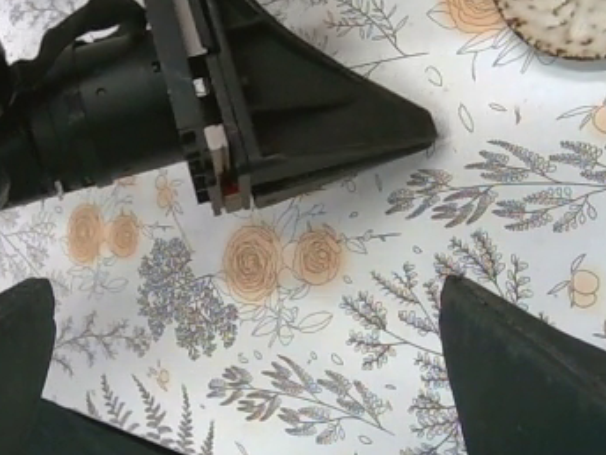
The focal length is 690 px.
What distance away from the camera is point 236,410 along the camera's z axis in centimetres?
35.6

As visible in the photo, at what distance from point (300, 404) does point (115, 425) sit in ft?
0.466

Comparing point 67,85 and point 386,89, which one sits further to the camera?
point 386,89

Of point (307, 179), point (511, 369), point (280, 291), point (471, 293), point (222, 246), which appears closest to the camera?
point (511, 369)

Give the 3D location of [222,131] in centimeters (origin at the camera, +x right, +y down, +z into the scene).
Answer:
(-2.8, -3.4, 24.2)

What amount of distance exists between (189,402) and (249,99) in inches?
7.33

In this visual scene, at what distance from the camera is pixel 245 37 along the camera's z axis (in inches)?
10.83

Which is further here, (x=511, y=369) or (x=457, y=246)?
(x=457, y=246)

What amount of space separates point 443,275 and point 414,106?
7.1 cm

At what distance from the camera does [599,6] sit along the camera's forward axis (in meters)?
0.256

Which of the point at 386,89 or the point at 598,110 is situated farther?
the point at 386,89

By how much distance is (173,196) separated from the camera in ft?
1.297

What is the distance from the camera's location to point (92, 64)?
259mm

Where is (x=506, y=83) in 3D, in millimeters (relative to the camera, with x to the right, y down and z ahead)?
(81, -58, 281)

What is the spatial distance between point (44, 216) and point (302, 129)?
27.2 centimetres

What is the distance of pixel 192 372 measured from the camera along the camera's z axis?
377 millimetres

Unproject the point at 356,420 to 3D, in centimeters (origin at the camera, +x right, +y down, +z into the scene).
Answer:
(2.3, 8.6, 31.3)

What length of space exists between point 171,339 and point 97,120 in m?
0.168

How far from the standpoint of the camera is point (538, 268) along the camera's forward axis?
270 millimetres

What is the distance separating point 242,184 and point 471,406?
0.152 metres

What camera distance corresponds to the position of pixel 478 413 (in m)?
0.127

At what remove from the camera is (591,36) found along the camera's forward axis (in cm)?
25.6

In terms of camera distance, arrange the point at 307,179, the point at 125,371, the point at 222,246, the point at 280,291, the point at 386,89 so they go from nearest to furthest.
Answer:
the point at 307,179
the point at 386,89
the point at 280,291
the point at 222,246
the point at 125,371
